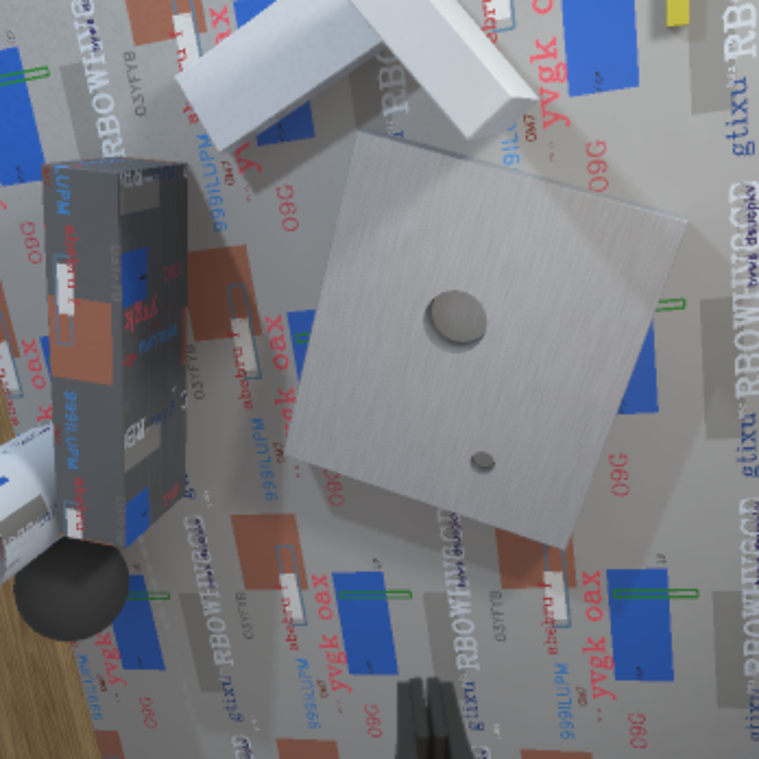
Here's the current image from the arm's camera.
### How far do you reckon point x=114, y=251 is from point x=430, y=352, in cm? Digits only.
16.9

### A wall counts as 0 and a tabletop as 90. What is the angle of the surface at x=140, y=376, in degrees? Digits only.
0

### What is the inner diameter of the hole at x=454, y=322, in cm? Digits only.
3.3

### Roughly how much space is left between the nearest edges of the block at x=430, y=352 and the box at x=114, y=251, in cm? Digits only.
7.2

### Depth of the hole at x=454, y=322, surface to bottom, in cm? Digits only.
2.5

